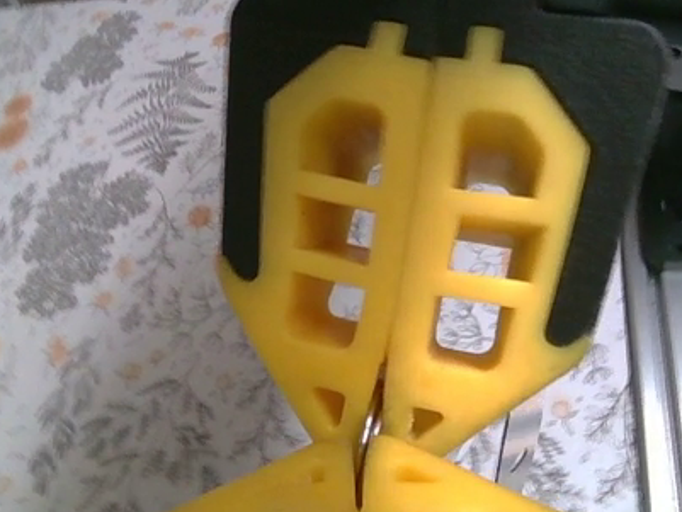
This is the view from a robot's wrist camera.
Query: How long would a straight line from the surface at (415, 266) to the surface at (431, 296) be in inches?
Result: 0.2
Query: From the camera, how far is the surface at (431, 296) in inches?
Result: 3.4
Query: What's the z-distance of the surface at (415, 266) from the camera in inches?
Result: 3.4
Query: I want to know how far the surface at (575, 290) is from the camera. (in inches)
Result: 3.2
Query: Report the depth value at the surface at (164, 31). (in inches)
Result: 26.3
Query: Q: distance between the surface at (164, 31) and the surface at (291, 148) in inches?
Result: 25.4
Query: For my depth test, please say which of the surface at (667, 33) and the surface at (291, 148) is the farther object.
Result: surface at (667, 33)
